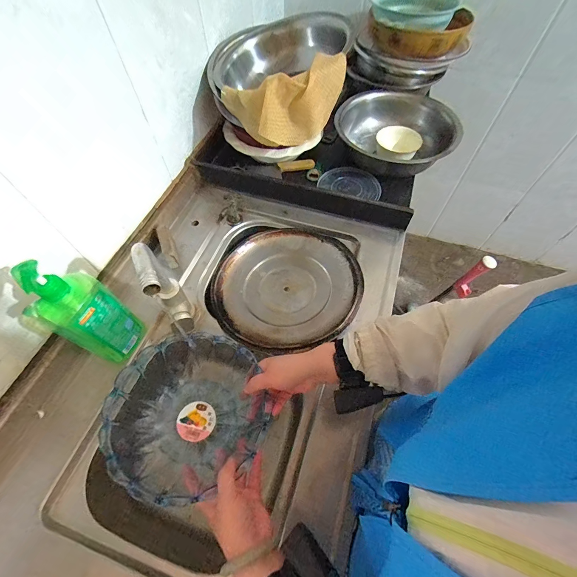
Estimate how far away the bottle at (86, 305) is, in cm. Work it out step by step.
Edges: (11, 271), (141, 341)
Actual size ≈ 24.1 cm
Apparent size = √((141 - 11)² + (341 - 271)²) = 148 px
Focal length ≈ 300 px
Depth = focal length × actual size / apparent size = 300 × 24.1 / 148 = 48.9 cm
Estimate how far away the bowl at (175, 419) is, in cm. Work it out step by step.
Edges: (185, 334), (185, 505)
Actual size ≈ 27.9 cm
Apparent size = 505 - 334 = 171 px
Depth = focal length × actual size / apparent size = 300 × 27.9 / 171 = 48.9 cm
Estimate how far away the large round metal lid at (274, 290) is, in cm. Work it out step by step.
Edges: (206, 290), (364, 290)
Actual size ≈ 36.2 cm
Apparent size = 364 - 206 = 158 px
Depth = focal length × actual size / apparent size = 300 × 36.2 / 158 = 68.7 cm
